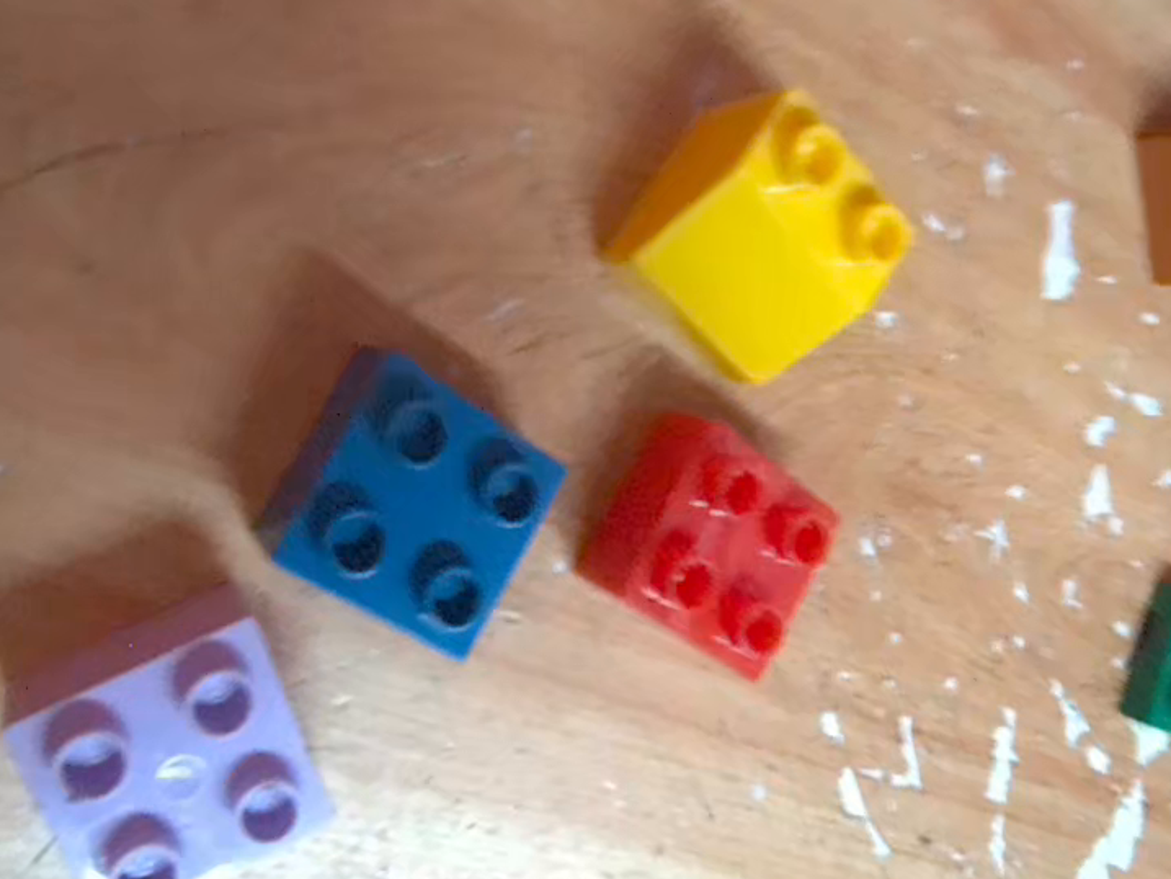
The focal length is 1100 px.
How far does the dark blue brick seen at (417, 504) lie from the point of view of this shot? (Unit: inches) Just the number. 6.0
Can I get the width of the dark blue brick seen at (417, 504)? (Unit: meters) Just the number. 0.033
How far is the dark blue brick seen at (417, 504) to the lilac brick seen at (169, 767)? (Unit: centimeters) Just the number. 4.5
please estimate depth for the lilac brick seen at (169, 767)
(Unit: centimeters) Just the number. 14.1
